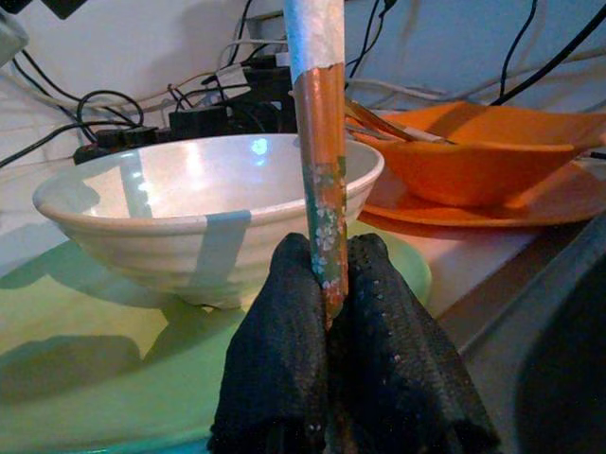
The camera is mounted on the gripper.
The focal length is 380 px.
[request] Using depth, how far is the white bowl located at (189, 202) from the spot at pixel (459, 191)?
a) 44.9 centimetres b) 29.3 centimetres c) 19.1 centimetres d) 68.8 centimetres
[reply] c)
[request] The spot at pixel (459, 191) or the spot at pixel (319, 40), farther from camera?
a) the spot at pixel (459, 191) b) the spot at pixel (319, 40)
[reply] a)
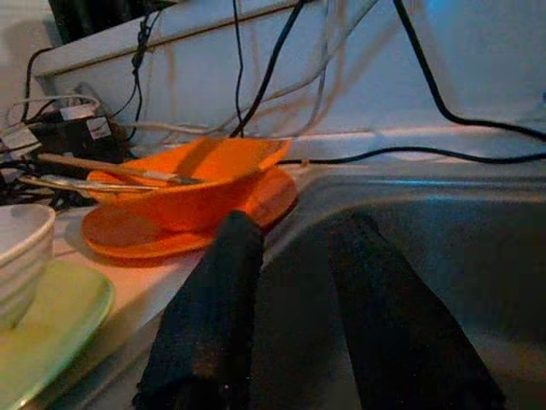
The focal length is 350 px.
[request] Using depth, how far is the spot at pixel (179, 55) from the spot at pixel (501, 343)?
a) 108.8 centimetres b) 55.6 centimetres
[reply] b)
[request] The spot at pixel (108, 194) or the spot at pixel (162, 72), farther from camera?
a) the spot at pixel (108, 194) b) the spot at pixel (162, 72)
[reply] b)
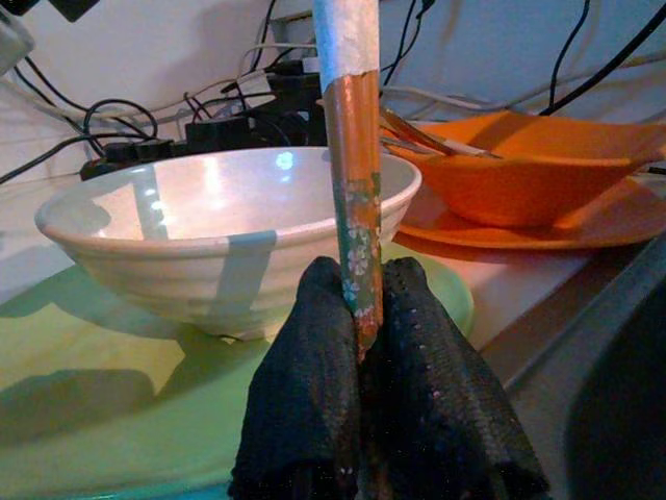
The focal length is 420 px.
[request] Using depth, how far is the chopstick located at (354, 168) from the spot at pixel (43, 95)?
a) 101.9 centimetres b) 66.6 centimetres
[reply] b)
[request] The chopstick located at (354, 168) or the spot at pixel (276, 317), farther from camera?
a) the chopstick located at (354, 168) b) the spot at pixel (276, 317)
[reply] b)
